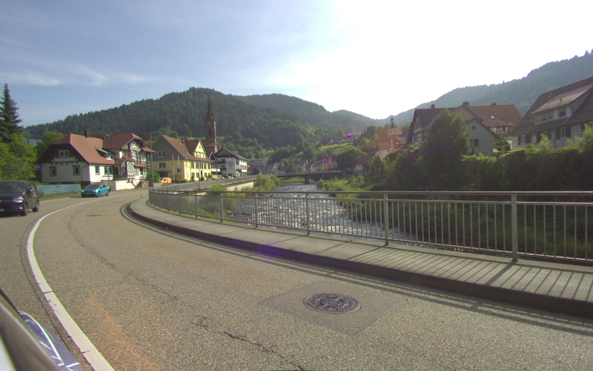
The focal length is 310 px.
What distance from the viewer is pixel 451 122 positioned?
41125 millimetres

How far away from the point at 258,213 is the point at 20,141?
49.4m

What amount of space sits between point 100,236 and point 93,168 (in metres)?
49.9

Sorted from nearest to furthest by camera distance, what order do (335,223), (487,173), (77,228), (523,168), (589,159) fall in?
(335,223) < (77,228) < (589,159) < (523,168) < (487,173)

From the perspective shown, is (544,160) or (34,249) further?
(544,160)

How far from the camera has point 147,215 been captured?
55.7ft

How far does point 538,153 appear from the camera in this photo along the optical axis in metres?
31.1

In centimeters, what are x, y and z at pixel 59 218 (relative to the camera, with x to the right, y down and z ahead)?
(-1279, 180, 1698)

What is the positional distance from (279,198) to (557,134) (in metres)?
47.0

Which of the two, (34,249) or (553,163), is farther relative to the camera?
(553,163)

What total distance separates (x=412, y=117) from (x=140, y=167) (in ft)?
187

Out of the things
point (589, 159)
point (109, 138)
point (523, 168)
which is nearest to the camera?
point (589, 159)

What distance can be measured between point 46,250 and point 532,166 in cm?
3835

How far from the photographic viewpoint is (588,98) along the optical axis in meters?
38.1

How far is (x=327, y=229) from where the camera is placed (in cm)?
813

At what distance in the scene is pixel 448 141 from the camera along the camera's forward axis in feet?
129

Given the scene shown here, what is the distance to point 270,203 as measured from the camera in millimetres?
9732

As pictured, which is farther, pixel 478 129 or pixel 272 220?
pixel 478 129

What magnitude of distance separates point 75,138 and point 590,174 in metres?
70.6

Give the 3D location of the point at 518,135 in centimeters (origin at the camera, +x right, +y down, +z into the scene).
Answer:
(3532, -743, 4806)

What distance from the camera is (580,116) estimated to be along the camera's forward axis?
121ft

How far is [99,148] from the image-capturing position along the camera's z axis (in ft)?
190

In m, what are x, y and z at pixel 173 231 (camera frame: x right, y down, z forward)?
(-4.56, 1.74, 11.85)
